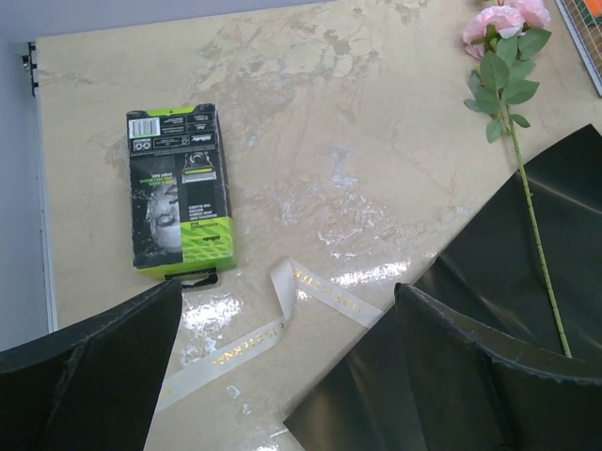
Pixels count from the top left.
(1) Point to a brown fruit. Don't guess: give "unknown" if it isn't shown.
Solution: unknown
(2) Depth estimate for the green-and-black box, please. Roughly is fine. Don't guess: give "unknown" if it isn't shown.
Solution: The camera is 384 mm from the green-and-black box.
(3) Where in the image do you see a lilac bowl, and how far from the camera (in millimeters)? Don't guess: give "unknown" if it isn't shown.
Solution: unknown
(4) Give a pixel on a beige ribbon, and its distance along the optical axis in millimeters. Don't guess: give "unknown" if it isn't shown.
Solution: [310, 291], 418 mm
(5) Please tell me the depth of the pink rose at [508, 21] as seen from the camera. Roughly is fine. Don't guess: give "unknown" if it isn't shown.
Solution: 482 mm.
